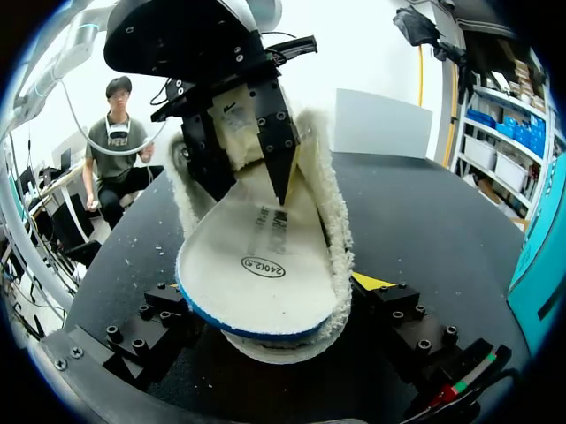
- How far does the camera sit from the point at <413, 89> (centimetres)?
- Its depth is about 103.0 cm.
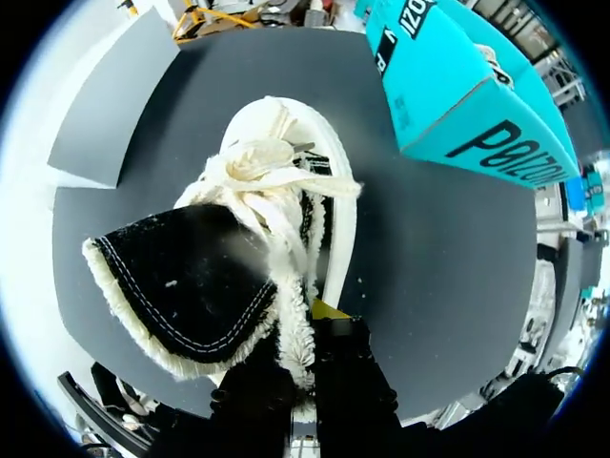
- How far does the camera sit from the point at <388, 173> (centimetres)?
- Its depth is about 20.6 cm.
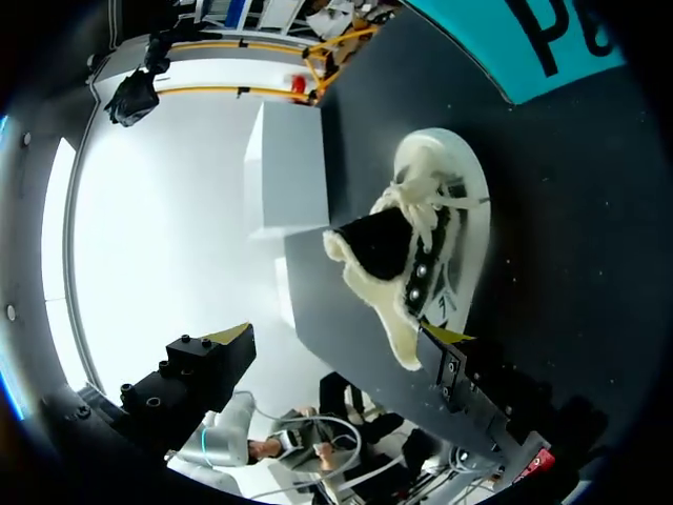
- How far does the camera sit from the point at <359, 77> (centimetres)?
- Its depth is about 31.7 cm.
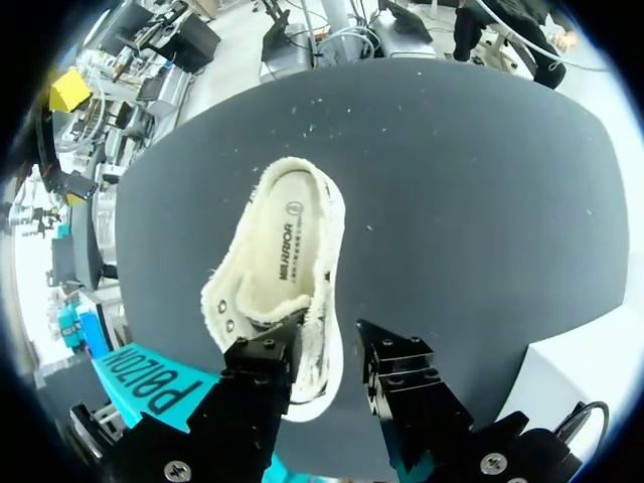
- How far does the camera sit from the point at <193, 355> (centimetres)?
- Its depth is about 26.4 cm.
